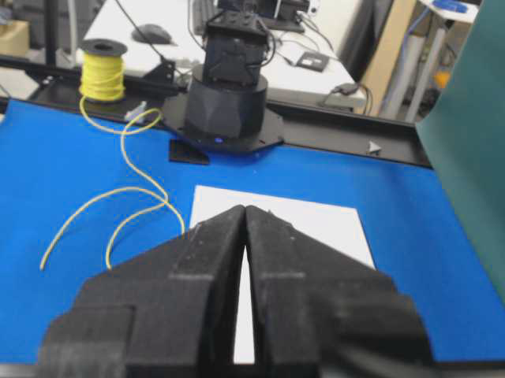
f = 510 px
Length of the yellow spool? Reply in plain English. Answer: The estimated length of the yellow spool is 108mm.
Find the depth of the yellow spool. Reply in plain English. Answer: The estimated depth of the yellow spool from the camera is 854mm.
Before the grasp: does the yellow spool fit within a 130mm grip aperture? Answer: Yes
